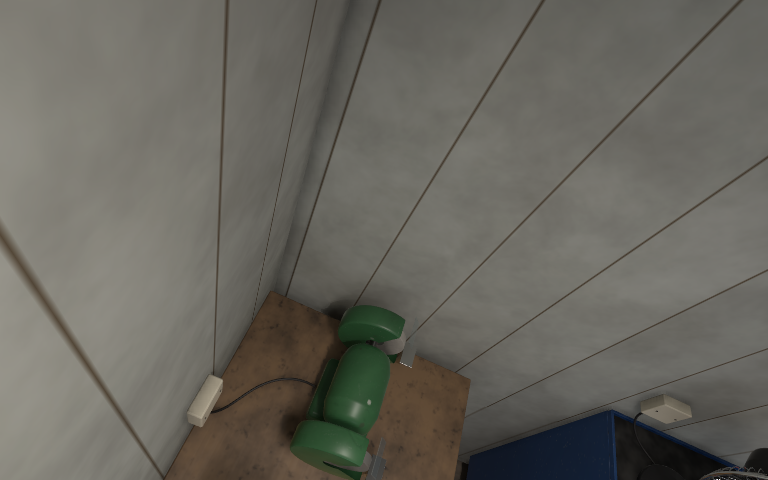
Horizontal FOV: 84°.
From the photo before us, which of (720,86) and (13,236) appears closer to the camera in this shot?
(13,236)

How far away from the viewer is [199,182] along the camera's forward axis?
1.224ft

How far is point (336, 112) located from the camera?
0.743m

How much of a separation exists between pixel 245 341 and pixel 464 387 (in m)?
0.607

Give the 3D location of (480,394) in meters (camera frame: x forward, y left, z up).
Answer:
(1.395, -0.314, -0.502)

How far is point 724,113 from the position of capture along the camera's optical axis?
565mm

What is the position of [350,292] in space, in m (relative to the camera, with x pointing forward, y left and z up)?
(1.164, 0.091, -0.142)

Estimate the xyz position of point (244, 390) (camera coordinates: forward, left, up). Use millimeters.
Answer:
(1014, 330, -356)

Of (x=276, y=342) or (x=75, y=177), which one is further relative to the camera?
(x=276, y=342)

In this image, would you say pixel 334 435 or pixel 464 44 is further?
pixel 334 435

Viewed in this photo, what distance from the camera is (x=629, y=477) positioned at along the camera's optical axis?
1123mm

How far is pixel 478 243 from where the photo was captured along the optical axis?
0.880 metres

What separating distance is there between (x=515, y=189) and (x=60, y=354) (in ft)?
2.189

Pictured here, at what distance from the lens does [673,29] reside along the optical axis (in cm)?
51.3

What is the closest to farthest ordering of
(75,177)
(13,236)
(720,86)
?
(13,236)
(75,177)
(720,86)

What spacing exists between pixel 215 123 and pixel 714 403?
1281 mm

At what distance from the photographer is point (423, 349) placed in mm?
1282

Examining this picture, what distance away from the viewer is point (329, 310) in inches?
50.12

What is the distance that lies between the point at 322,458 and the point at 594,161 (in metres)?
0.739

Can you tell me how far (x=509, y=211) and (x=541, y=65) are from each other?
27.8 cm

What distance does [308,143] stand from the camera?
2.532 feet

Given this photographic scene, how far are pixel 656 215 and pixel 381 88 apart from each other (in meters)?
0.497

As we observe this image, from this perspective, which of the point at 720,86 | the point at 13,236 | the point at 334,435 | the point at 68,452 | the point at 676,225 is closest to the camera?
the point at 13,236
